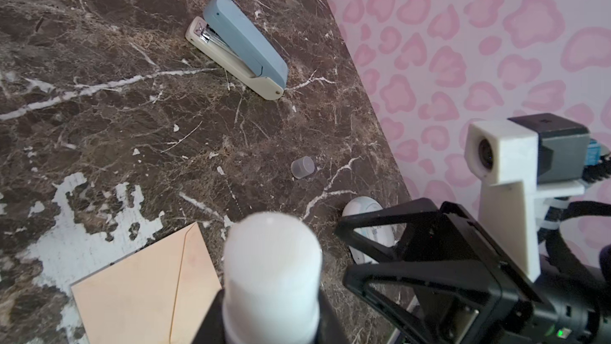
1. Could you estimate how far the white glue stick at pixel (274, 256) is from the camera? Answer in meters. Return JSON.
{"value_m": 0.064}
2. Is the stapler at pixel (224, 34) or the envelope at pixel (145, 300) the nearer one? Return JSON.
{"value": "envelope"}
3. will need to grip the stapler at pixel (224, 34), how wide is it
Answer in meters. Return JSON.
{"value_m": 0.066}
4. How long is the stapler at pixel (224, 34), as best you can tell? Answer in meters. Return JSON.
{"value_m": 0.143}
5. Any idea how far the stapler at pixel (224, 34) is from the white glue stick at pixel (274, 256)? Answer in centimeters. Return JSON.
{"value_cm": 33.3}
